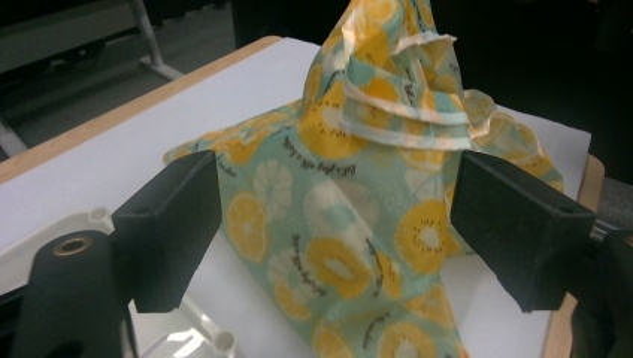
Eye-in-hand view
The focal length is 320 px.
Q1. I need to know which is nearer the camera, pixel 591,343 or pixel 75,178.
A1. pixel 591,343

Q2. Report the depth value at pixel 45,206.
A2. 32.5 centimeters

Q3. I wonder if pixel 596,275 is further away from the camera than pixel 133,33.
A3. no

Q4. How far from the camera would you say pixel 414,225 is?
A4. 19.3 centimeters

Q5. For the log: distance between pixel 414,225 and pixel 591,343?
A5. 12.9 centimeters

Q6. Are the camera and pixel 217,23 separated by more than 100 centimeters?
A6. yes

